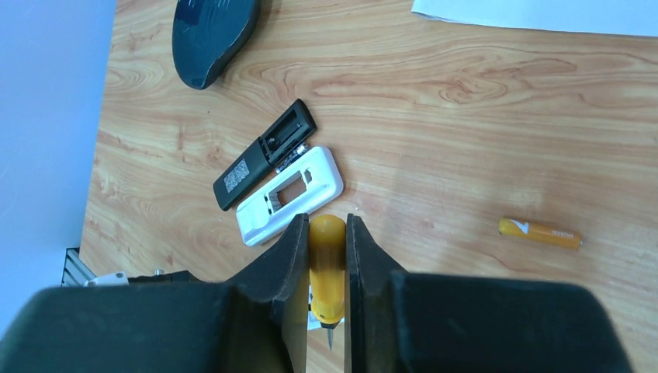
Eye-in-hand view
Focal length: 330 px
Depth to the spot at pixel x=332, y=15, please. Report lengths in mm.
about 316 millimeters
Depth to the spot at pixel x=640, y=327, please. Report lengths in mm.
about 175 millimeters
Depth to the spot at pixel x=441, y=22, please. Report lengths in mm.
about 251 millimeters
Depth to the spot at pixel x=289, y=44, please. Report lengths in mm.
about 349 millimeters
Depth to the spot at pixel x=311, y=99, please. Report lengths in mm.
about 324 millimeters
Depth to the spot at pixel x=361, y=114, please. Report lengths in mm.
about 289 millimeters
